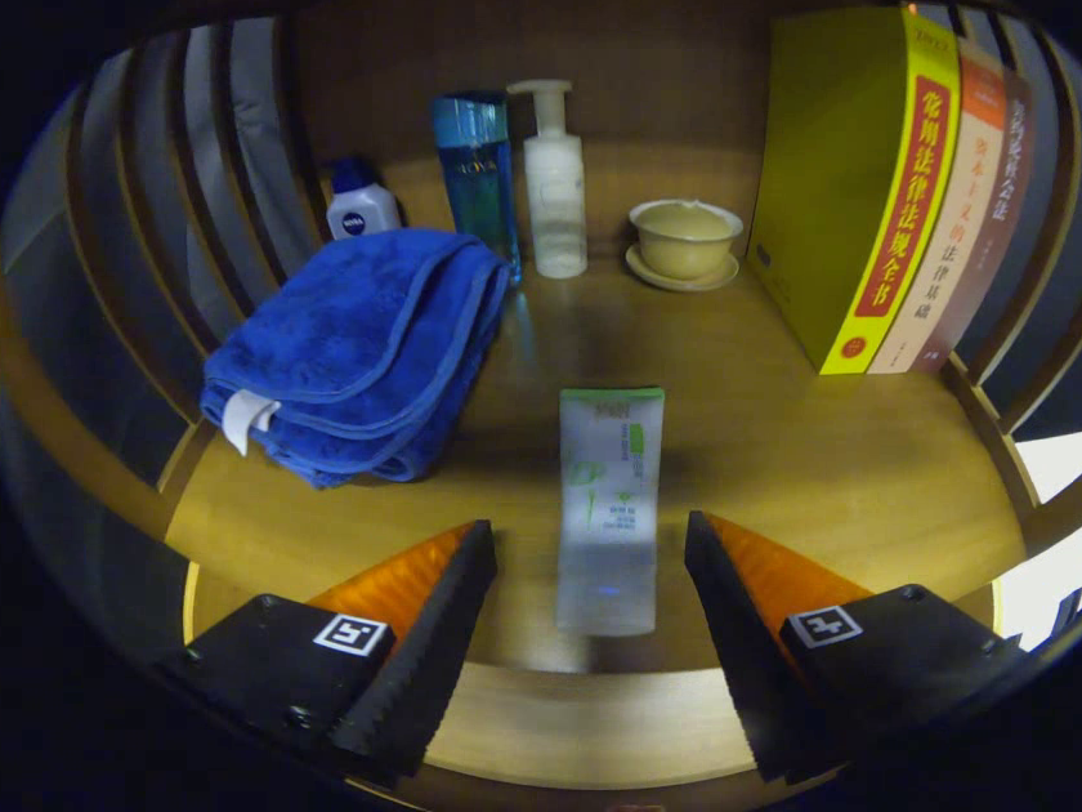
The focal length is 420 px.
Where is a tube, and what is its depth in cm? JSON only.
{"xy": [608, 502], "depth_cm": 18.5}
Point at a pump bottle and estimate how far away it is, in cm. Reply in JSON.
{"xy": [554, 184], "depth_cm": 28.5}
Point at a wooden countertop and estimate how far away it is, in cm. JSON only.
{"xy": [785, 451], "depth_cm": 20.4}
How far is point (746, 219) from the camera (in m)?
0.34
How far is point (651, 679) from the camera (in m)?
0.12
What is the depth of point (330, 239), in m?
0.35
